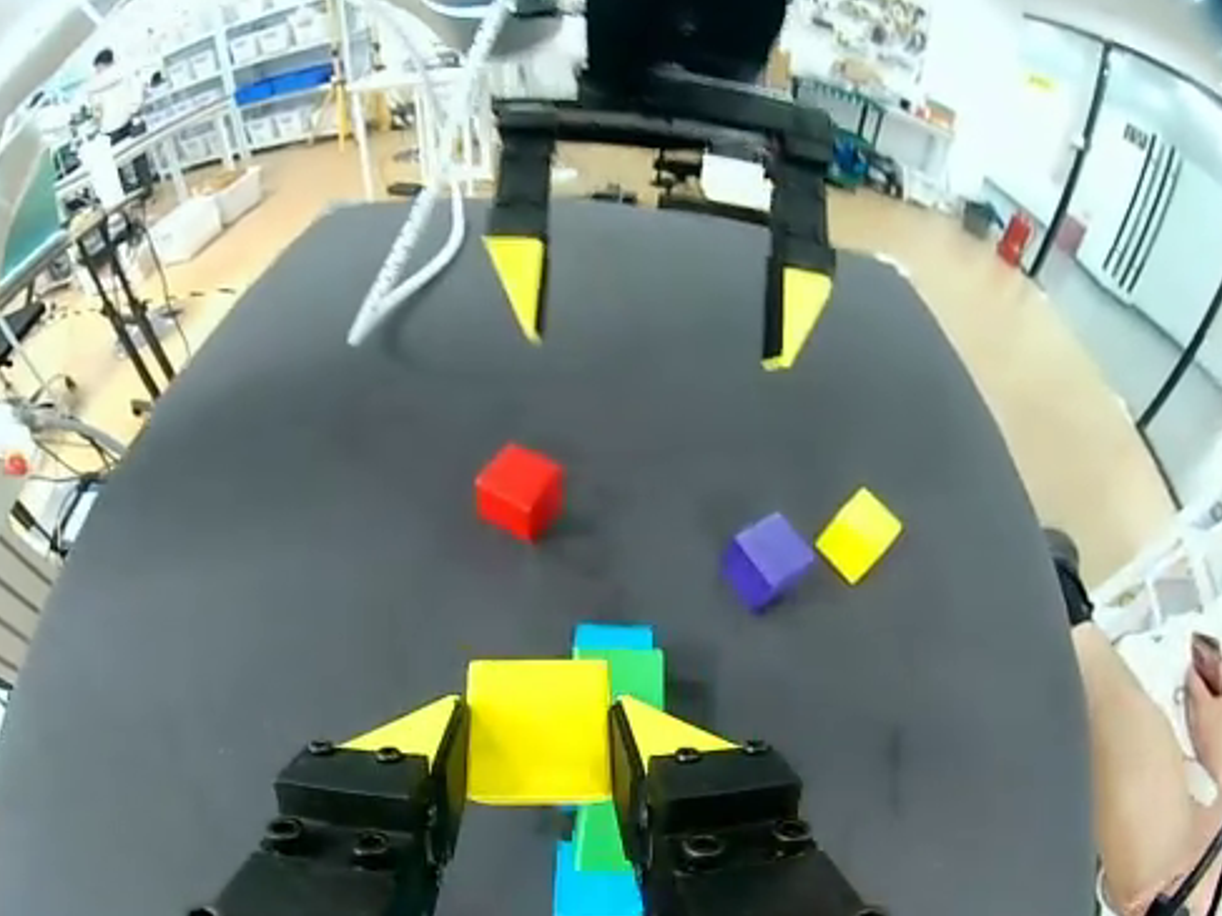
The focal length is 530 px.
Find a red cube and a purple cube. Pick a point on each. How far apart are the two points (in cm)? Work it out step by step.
Red cube: pixel (523, 480), depth ≈ 24.6 cm
Purple cube: pixel (769, 555), depth ≈ 22.7 cm
Gap across the image ≈ 11.7 cm
Depth gap = 24.6 - 22.7 = 1.9 cm
Distance = sqrt(gap across the image^2 + depth gap^2) = sqrt(11.7^2 + 1.9^2) = 11.9 cm
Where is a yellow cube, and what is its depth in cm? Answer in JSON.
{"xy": [861, 530], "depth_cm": 23.5}
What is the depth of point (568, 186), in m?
2.382
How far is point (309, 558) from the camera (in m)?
0.250
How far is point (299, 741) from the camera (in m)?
0.197
